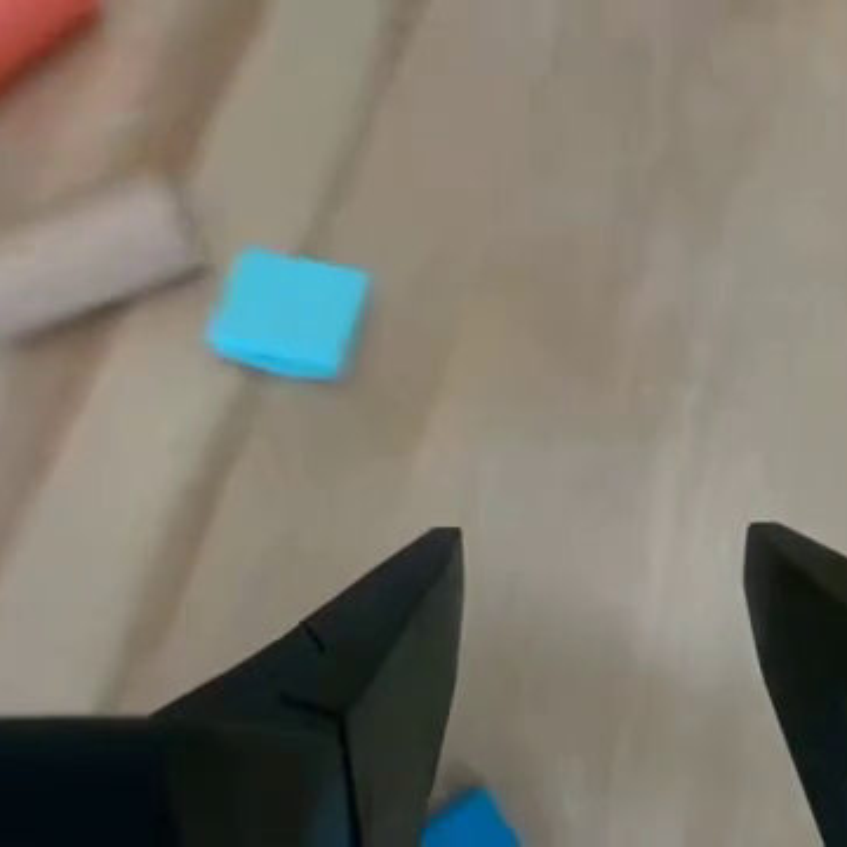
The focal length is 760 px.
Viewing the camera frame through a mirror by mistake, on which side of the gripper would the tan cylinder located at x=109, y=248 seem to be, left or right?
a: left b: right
b
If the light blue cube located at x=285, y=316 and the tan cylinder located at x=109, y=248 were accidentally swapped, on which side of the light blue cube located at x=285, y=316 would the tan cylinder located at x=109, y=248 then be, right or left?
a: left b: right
b
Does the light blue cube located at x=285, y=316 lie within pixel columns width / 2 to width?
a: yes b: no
b
